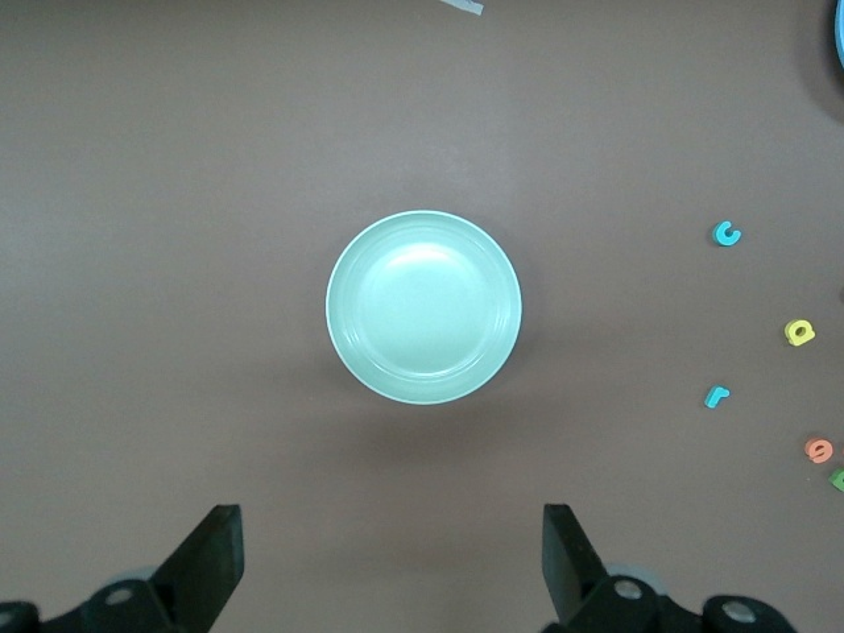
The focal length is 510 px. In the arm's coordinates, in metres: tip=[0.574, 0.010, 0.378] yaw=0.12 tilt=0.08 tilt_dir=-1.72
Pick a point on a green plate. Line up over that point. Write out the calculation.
Green plate: at (423, 307)
Spot straight below the gripper: (424, 322)
Error right in the image ≈ 0.001 m
Error up in the image ≈ 0.015 m
Image right, in the arm's axes = (cos(yaw), sin(yaw)) = (cos(0.12), sin(0.12)) = (0.993, 0.120)
Image up, in the arm's axes = (-sin(yaw), cos(yaw)) = (-0.120, 0.993)
Move = error right * image right + error up * image up = 0.001 * (0.993, 0.120) + 0.015 * (-0.120, 0.993) = (-0.001, 0.015) m
Target = tip + move = (0.574, 0.010) + (-0.001, 0.015) = (0.573, 0.025) m
Distance to move = sqrt((-0.001)^2 + 0.015^2) = 0.015 m
Lined up before the move (within 0.02 m)? 0.015 < 0.02, so yes
